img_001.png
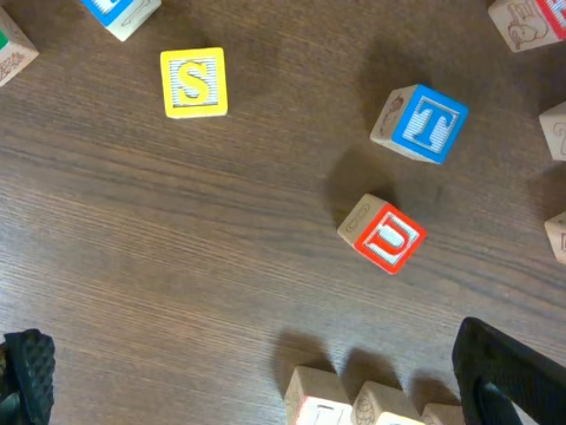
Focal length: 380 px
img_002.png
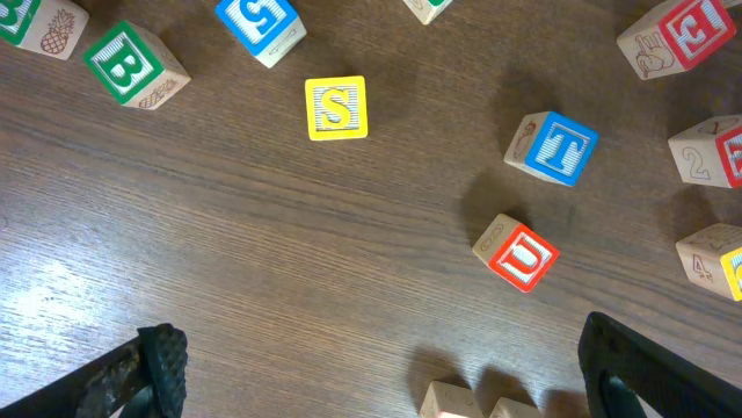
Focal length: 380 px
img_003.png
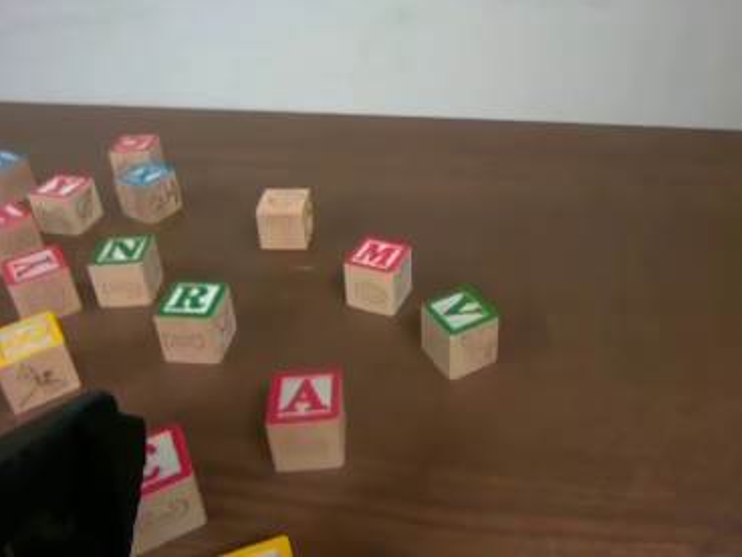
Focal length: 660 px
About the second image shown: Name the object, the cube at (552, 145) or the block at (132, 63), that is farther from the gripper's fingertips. the block
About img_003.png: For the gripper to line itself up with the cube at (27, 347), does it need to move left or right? left
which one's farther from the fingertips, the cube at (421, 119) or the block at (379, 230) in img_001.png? the cube
